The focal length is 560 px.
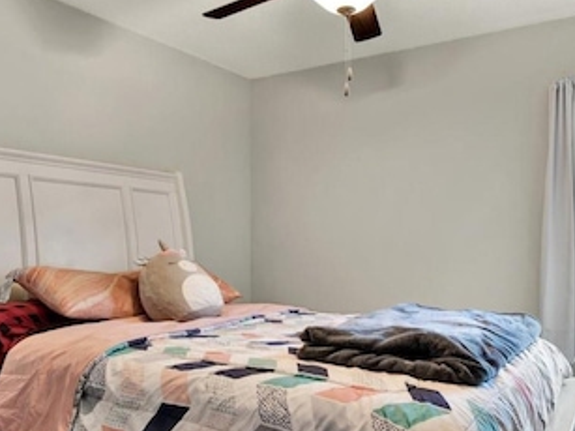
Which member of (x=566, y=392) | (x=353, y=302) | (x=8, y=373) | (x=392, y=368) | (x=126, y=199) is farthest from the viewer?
(x=353, y=302)

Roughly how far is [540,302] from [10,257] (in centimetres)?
301

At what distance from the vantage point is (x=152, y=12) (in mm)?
3279

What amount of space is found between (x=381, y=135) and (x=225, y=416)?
9.58ft

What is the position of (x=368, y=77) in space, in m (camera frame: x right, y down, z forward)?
(0.56, -0.97, 4.12)

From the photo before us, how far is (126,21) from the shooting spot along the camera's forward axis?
3400 millimetres

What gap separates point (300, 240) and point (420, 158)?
1082 mm

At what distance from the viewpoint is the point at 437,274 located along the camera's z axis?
381 cm

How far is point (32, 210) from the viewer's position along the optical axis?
2.74 meters

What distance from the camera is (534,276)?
3541 millimetres

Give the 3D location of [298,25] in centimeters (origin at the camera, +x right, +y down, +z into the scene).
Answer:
(5, -116, 354)

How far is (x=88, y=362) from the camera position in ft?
5.90

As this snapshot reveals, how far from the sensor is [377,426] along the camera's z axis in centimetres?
128

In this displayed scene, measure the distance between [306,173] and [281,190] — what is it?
0.25m

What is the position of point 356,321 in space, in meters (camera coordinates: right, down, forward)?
(0.26, 0.41, 2.15)

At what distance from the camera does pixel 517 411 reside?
1.53m

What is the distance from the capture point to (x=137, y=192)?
3.38 metres

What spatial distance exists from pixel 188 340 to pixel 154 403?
451 millimetres

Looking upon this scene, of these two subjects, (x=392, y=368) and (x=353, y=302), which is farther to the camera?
(x=353, y=302)

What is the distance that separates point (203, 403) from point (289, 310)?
1.54 m

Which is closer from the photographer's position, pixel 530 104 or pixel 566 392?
pixel 566 392

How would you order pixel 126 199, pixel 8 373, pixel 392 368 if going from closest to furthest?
1. pixel 392 368
2. pixel 8 373
3. pixel 126 199
